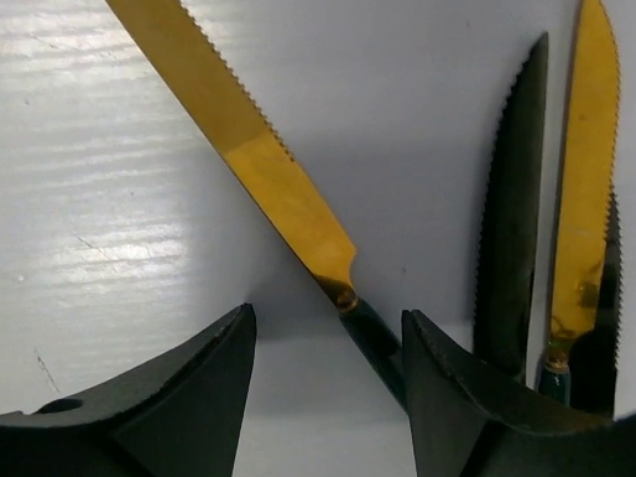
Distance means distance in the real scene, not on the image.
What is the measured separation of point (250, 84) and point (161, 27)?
0.079 ft

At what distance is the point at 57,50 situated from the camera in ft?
0.398

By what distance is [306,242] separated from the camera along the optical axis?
0.459 feet

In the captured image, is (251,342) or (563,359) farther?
(563,359)

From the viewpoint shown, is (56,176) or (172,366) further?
(56,176)

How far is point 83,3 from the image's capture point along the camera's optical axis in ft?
0.387

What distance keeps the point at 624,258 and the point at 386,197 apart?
8.2 centimetres

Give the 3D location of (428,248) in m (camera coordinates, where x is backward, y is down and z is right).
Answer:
(-0.146, 0.003, 0.034)

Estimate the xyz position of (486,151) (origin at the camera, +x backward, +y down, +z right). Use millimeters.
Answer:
(-135, -24, 48)

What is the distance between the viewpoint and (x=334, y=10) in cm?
12.1

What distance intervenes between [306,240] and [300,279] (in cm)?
1.4

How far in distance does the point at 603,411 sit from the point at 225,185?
0.155 metres

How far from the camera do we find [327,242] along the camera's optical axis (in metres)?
0.141

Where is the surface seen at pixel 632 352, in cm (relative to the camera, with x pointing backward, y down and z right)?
(-16.5, 4.1, 11.3)

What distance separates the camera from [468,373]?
8.8 cm

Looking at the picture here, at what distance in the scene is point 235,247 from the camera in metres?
0.143

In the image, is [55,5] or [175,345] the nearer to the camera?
[55,5]

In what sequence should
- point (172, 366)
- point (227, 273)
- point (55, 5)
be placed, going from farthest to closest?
point (227, 273), point (55, 5), point (172, 366)

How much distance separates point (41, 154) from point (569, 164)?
0.472 ft

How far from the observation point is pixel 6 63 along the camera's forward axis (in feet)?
0.400

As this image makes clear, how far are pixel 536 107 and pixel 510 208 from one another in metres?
0.029

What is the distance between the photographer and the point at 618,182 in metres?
0.140

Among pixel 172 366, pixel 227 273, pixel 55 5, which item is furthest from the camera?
pixel 227 273
